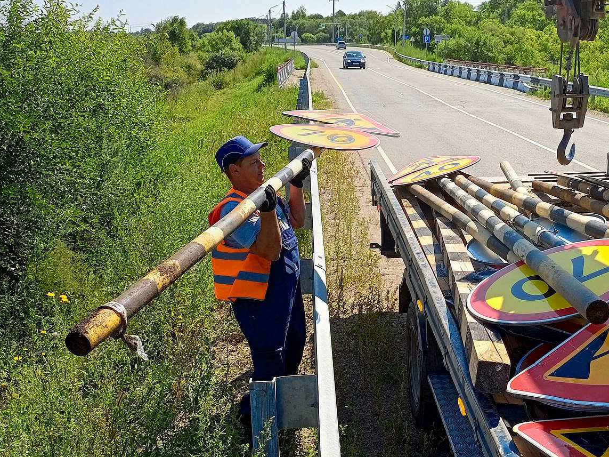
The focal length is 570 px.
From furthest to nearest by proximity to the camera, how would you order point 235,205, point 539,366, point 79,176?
point 79,176 > point 235,205 > point 539,366

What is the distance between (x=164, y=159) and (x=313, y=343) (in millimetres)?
6650

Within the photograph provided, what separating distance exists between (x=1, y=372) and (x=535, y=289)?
4.11 metres

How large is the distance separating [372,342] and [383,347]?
10 centimetres

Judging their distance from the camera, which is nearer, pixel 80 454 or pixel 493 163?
pixel 80 454

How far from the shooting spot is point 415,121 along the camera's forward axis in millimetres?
17359

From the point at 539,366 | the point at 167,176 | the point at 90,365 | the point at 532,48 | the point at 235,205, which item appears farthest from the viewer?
the point at 532,48

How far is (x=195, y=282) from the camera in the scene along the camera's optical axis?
4.97 m

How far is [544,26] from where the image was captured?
6852 cm

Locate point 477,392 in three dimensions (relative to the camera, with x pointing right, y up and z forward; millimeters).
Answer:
(689, -655, 2303)

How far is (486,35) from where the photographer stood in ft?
168

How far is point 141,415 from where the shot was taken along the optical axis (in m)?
3.31

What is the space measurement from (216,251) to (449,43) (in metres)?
54.1

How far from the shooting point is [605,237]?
3.02 m

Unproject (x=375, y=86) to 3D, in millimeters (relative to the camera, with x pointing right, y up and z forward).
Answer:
(3678, 7366, 29854)

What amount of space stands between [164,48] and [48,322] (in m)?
53.1

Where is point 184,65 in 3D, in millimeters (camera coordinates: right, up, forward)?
(-11477, 15605, 54573)

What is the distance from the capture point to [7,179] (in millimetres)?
6076

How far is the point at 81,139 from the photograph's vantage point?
287 inches

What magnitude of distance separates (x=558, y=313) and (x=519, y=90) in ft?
87.0

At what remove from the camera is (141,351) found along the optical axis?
1708mm

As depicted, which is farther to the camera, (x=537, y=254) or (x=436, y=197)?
(x=436, y=197)

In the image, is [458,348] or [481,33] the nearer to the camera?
[458,348]
